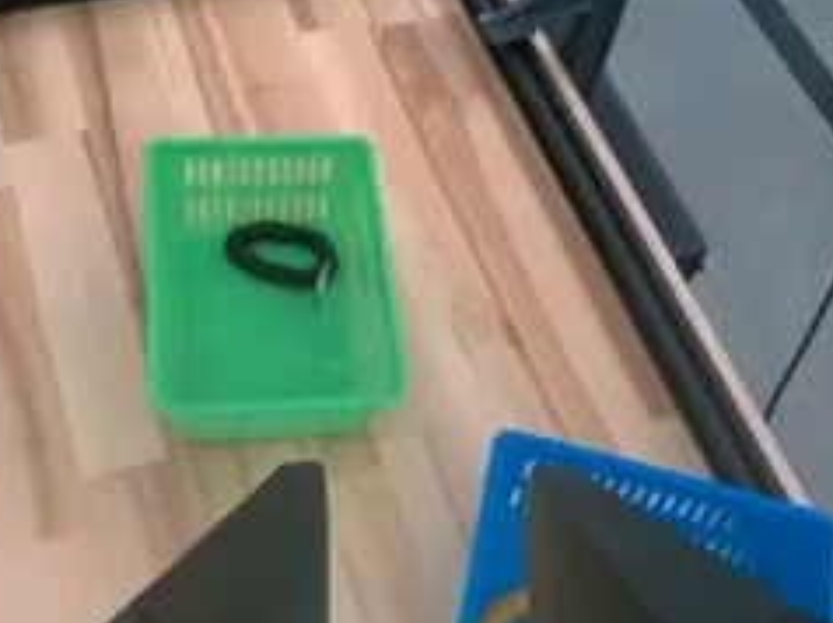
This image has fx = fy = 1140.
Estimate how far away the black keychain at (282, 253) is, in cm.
59.5
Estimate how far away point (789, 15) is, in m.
2.051
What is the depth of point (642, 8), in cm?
201.9
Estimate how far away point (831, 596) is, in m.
0.467
